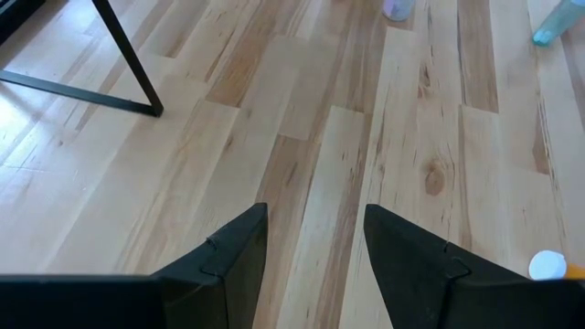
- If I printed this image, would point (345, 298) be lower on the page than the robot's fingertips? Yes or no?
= Yes
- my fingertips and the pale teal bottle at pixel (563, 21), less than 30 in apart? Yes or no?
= Yes
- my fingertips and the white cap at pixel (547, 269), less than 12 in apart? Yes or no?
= Yes
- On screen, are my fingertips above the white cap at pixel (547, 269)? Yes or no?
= Yes
